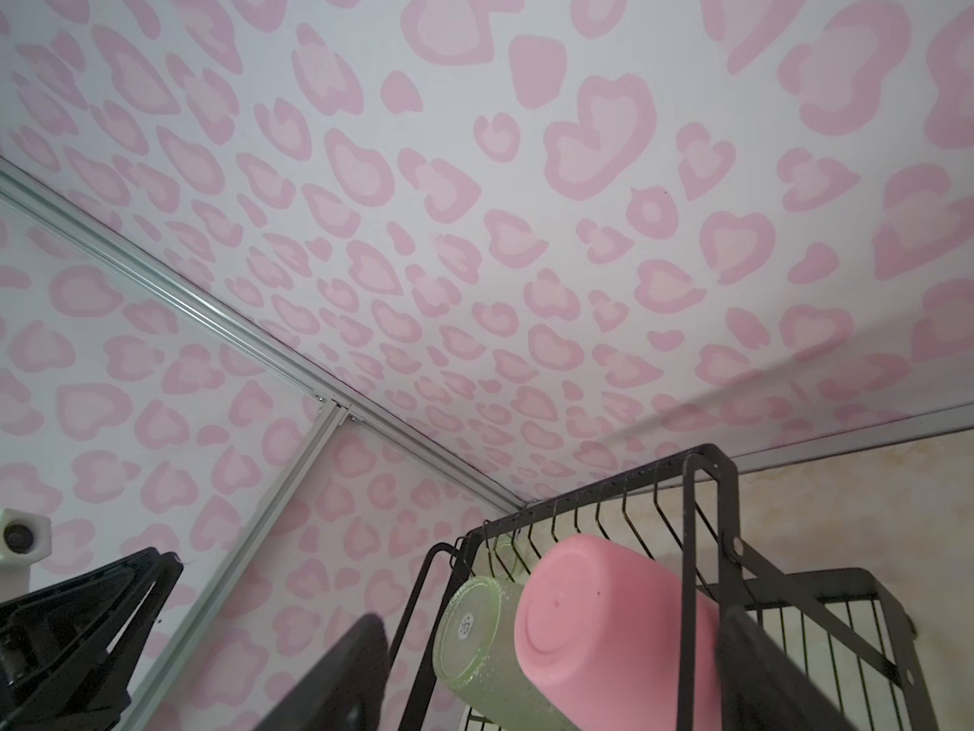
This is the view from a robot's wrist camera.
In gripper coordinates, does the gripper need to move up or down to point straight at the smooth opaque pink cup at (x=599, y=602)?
down
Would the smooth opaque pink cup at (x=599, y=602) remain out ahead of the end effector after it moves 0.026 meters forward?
yep
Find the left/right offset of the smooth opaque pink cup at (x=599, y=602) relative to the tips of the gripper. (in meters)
0.022 meters right
